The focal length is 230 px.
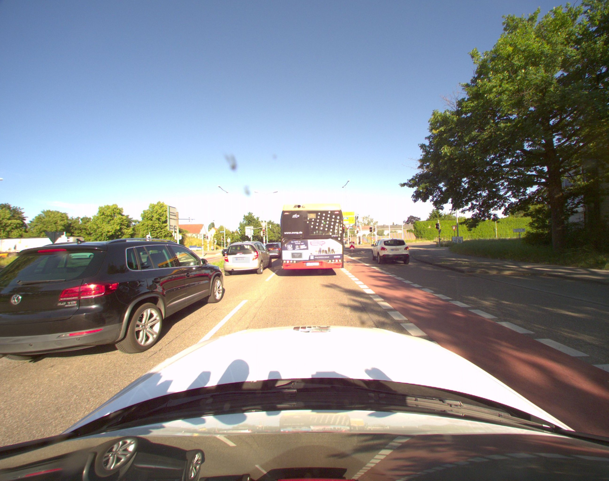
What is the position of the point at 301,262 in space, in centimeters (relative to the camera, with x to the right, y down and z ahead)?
(-28, 92, 918)

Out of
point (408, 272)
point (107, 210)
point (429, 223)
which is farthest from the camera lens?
point (429, 223)

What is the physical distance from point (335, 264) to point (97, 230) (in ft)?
223

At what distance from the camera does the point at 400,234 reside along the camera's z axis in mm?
65064

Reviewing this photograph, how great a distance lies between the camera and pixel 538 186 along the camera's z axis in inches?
589

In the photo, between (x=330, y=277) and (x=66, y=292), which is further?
(x=330, y=277)

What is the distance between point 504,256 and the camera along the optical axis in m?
13.1

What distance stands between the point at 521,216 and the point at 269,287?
18539mm

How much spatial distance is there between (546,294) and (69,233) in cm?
8367

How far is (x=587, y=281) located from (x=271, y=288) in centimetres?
982

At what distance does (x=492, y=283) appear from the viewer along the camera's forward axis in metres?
7.63

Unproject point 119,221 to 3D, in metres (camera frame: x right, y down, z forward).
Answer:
(-46.05, -4.28, 55.33)

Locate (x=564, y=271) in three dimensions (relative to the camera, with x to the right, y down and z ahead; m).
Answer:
(9.44, 1.16, 8.42)

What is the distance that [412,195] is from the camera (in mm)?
14593

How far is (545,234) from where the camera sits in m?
14.3

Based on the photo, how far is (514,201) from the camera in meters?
15.2

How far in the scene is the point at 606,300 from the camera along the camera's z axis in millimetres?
5277

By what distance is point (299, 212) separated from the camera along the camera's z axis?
30.1 ft

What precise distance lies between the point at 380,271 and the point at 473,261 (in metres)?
6.15

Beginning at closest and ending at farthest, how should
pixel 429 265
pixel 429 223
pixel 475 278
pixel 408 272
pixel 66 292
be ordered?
1. pixel 66 292
2. pixel 475 278
3. pixel 408 272
4. pixel 429 265
5. pixel 429 223

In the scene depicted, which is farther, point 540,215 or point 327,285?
point 540,215

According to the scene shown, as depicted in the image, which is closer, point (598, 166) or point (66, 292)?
point (66, 292)

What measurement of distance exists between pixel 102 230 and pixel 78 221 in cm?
1314
